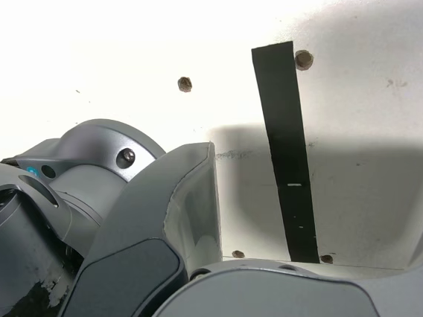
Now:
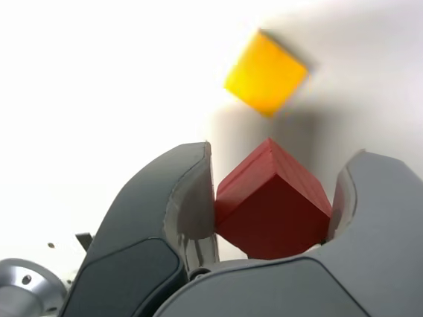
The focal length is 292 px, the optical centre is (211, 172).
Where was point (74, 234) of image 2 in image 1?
[248, 45]
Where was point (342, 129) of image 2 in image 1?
out of view
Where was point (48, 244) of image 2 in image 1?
[179, 80]
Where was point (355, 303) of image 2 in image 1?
on the gripper
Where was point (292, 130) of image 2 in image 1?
out of view
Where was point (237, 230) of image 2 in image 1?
out of view
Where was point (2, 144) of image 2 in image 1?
out of view
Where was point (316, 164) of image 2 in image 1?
out of view
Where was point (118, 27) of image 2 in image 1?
out of view
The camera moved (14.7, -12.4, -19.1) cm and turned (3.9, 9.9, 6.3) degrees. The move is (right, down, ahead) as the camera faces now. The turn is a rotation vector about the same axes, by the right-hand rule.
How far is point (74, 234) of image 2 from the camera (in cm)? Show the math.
In image 1: (248, 45)
Lens distortion: small
Corrected for the turn = (248, 45) rotated by (-3.9, -9.9, -6.3) degrees = (184, 68)
Shift in y = 68 − 234 = -166 px
Pixels from centre = 68 − 172 = -104 px
Depth = (focal length × move down − pixels from centre × move ahead) ÷ shift = (292 × (-12.4) − (-104) × (-19.1)) ÷ (-166) = (-3620.8 − 1986.4) ÷ (-166) = -5607.2 ÷ (-166) = 33.8 cm
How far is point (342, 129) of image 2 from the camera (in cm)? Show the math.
In image 1: out of view, so can't triangulate
Estimated depth ≈ 23.9 cm
